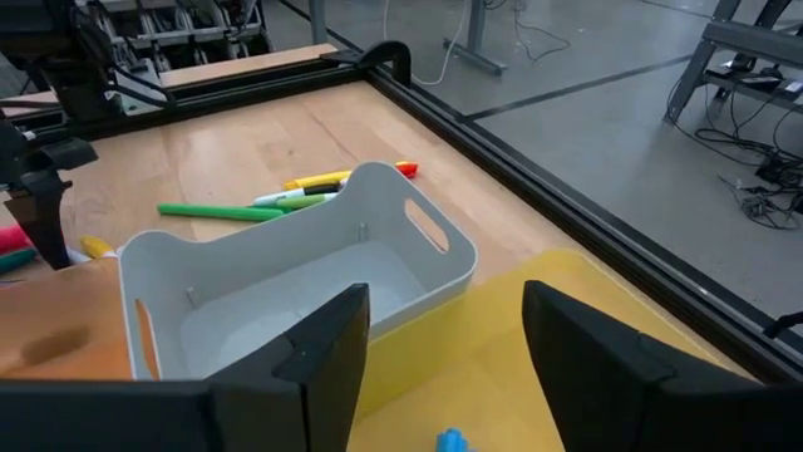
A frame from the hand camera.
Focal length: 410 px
Describe the move, relative to the hand, that would put the fingertips at the yellow tray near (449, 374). Report lengths in centimeters. Just the number. Use signs: + is left and down and forward.
=> -2.1, 13.3, 12.7
